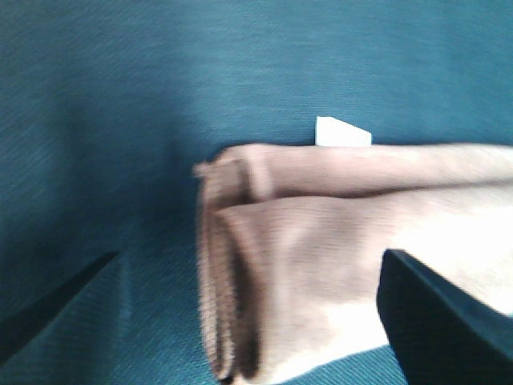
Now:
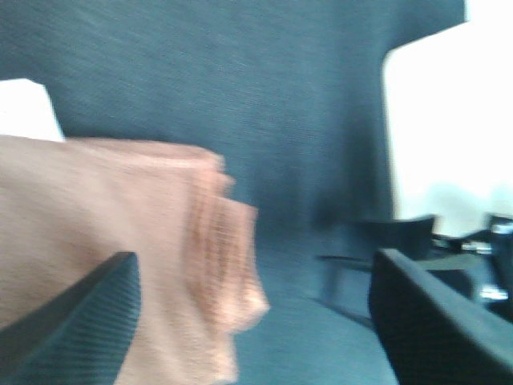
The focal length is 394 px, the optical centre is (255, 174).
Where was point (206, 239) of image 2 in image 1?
out of view
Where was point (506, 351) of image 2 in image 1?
on the gripper
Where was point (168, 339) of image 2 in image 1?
out of view
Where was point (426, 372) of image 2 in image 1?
on the gripper
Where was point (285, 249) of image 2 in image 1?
out of view
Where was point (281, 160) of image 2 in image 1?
out of view
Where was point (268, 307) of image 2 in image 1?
out of view
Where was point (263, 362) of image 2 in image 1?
out of view
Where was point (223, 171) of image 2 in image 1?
out of view
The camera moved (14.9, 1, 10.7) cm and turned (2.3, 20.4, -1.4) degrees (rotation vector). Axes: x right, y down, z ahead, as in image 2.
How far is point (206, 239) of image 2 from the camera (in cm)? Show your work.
Match in image 1: out of view, so can't triangulate
Depth by eye ≈ 22.7 cm
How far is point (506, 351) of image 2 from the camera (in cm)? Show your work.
Match in image 1: it moves with the camera, so can't triangulate
Depth by eye ≈ 6.9 cm
